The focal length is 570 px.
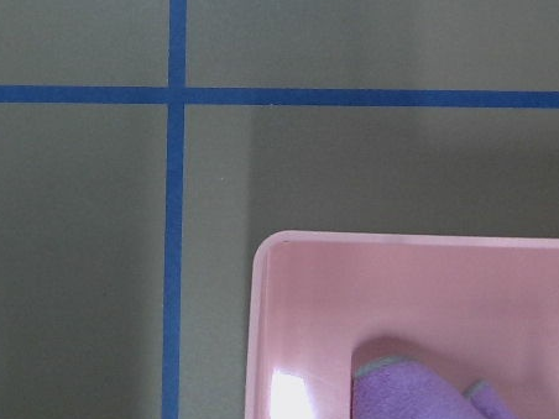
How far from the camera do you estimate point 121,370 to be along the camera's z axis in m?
0.339

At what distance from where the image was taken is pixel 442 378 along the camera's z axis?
328 mm

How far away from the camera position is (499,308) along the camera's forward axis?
34.9 centimetres

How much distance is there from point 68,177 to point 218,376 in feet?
0.484

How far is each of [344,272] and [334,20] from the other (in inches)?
5.90

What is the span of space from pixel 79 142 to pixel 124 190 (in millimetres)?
39

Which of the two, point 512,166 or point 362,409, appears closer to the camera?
point 362,409

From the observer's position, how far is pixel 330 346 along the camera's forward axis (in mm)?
344

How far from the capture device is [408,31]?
341mm

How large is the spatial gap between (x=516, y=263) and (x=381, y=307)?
0.083 metres

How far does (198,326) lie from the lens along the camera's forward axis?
1.119 ft

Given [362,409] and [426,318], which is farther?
[426,318]

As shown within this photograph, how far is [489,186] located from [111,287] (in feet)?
0.760

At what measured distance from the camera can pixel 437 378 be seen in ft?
1.061

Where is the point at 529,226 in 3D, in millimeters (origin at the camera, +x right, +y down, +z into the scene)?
(148, 10, 351)

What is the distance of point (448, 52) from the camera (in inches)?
13.49

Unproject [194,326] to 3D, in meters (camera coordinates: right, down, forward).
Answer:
(-0.050, 0.069, 0.341)

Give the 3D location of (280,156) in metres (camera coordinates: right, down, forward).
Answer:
(0.000, -0.032, 0.339)

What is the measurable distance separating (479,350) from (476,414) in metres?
0.047

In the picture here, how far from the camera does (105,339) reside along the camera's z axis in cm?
33.8
